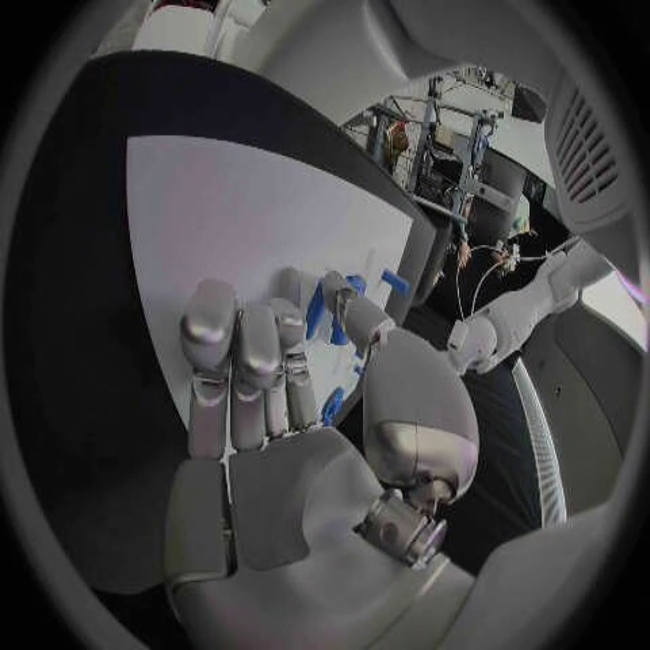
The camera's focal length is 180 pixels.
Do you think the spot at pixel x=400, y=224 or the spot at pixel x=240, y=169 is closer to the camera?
The closer one is the spot at pixel x=240, y=169.
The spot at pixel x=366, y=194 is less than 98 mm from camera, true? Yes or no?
no
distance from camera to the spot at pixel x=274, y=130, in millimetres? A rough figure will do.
80 mm from the camera.
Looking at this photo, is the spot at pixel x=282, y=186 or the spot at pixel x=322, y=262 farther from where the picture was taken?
Looks like the spot at pixel x=322, y=262.
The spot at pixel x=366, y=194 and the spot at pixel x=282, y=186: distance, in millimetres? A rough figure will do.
That's roughly 104 mm.
